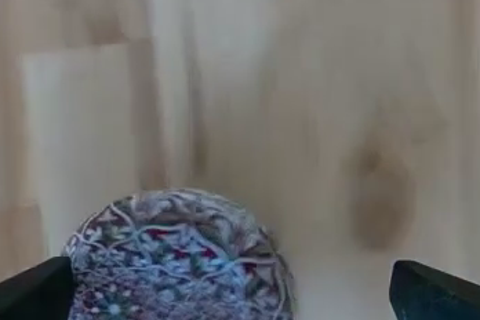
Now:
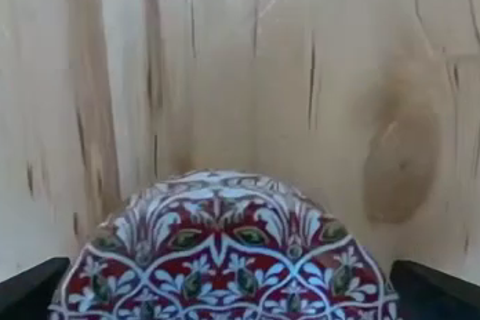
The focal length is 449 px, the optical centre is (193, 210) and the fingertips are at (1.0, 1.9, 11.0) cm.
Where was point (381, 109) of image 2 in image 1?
[363, 161]
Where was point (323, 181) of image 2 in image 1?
[321, 215]
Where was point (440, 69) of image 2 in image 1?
[408, 134]
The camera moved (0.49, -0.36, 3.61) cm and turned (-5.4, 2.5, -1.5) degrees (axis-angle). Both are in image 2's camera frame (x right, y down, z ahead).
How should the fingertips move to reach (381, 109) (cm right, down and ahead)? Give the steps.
Match in image 1: (363, 161)
Lens distortion: small
With the camera's turn undone = (363, 161) rotated by (5.4, -2.5, 1.5) degrees = (345, 123)
Shift in x = 345 - 381 = -36 px
Pixels from centre = 345 - 193 = 152 px
Depth = (focal length × move right - pixels from centre × move ahead) / shift = (449 × 0.49 - 152 × 3.61) / (-36) = (220.01 - 548.72) / (-36) = -328.71 / (-36) = 9.1 cm
Right of the camera = (x - centre x) × depth / focal length = (381 - 193) × 9.1 / 449 = 3.8 cm
Down from the camera = (y - centre y) × depth / focal length = (109 - 210) × 9.1 / 449 = -2.0 cm
Offset = (right, down, depth) - fingertips = (3.8, -2.0, 9.1) - (1.0, 1.9, 11.0) = (2.8, -3.9, -1.9) cm
Between the fingers? no
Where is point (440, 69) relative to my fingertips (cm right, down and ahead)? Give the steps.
Match in image 1: (408, 134)
Lens distortion: small
With the camera's turn undone = (408, 134) rotated by (5.4, -2.5, 1.5) degrees = (391, 97)
Shift in x = 391 - 440 = -49 px
Pixels from centre = 391 - 193 = 198 px
Depth = (focal length × move right - pixels from centre × move ahead) / shift = (449 × 0.49 - 198 × 3.61) / (-49) = (220.01 - 714.78) / (-49) = -494.77 / (-49) = 10.1 cm
Right of the camera = (x - centre x) × depth / focal length = (440 - 193) × 10.1 / 449 = 5.6 cm
Down from the camera = (y - centre y) × depth / focal length = (69 - 210) × 10.1 / 449 = -3.2 cm
Offset = (right, down, depth) - fingertips = (5.6, -3.2, 10.1) - (1.0, 1.9, 11.0) = (4.6, -5.1, -0.9) cm
Between the fingers? no
